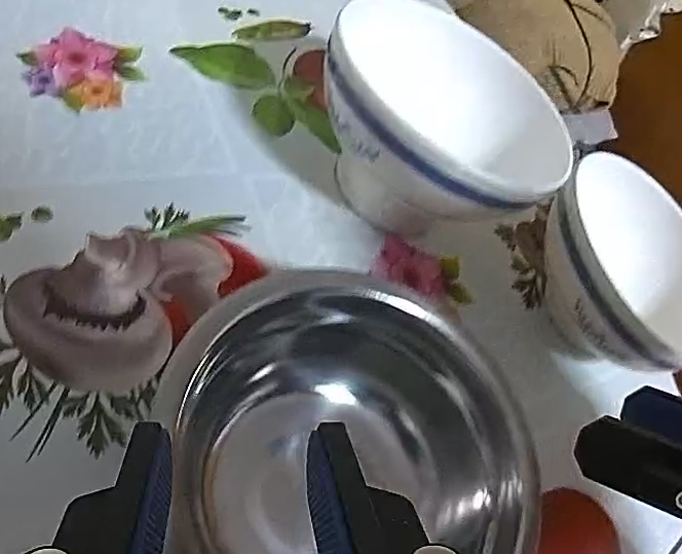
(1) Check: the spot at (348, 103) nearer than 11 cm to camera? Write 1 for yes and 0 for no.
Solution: 0
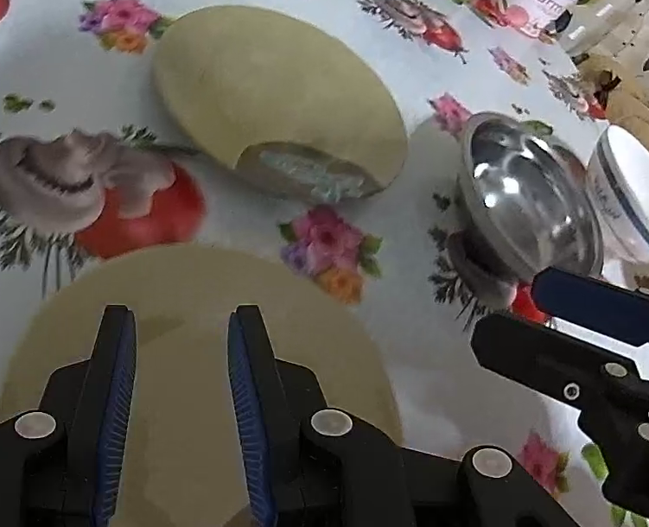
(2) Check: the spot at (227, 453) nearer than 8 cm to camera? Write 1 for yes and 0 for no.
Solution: 0
